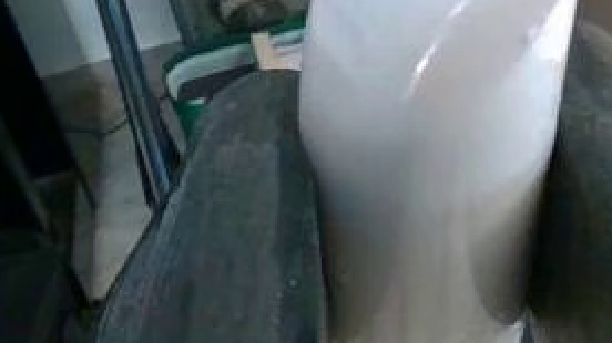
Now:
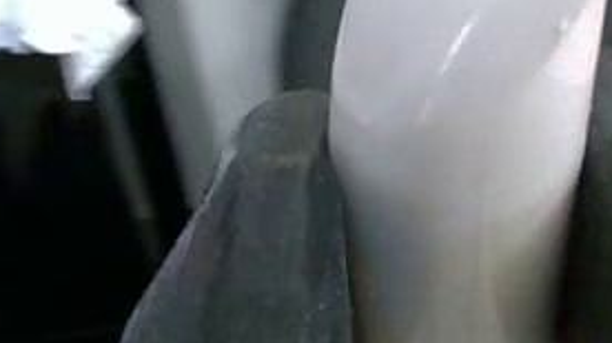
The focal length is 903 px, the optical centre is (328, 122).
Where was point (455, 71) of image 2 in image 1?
moved
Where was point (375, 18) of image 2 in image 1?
moved
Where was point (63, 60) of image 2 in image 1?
out of view
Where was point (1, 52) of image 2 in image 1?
out of view
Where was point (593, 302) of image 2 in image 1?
on the gripper
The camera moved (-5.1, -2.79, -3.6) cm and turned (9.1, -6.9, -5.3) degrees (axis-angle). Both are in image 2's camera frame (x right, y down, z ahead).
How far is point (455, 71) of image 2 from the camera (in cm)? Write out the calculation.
In image 1: it moved, so can't triangulate
Estimated depth ~ 6.5 cm
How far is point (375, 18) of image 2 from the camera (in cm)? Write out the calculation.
In image 1: it moved, so can't triangulate
Estimated depth ~ 6.9 cm
